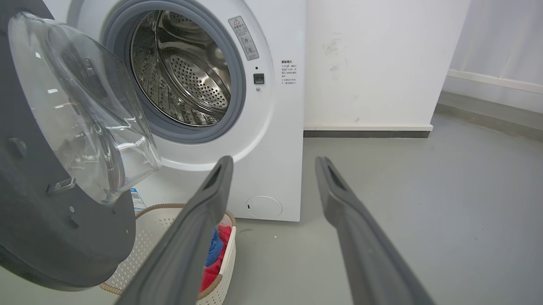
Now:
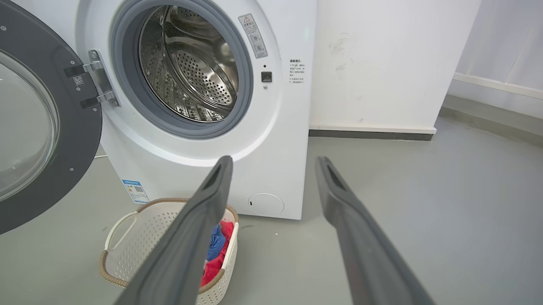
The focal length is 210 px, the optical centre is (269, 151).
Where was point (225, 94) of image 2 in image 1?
[220, 97]
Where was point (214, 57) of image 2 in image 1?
[208, 61]
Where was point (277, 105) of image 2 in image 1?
[271, 106]
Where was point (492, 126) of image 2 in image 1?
[489, 121]
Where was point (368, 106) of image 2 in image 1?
[364, 105]
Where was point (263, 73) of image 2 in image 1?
[255, 75]
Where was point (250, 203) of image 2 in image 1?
[248, 206]
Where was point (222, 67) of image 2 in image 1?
[216, 70]
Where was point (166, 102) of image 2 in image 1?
[160, 108]
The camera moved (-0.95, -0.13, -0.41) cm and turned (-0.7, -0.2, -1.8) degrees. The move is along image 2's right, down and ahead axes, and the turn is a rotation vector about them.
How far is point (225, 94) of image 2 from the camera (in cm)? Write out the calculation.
Same point in image 1: (220, 97)
Lens distortion: small
Without the rotation = (220, 97) rotated by (0.7, 0.2, 1.8) degrees = (222, 93)
Shift in x = 222 - 225 = -3 px, too small to triangulate
Depth ≈ 88.2 cm
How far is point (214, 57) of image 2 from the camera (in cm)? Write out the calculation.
Same point in image 1: (208, 61)
Lens distortion: small
Without the rotation = (208, 61) rotated by (0.7, 0.2, 1.8) degrees = (211, 56)
Shift in x = 211 - 214 = -3 px, too small to triangulate
Depth ≈ 81.9 cm
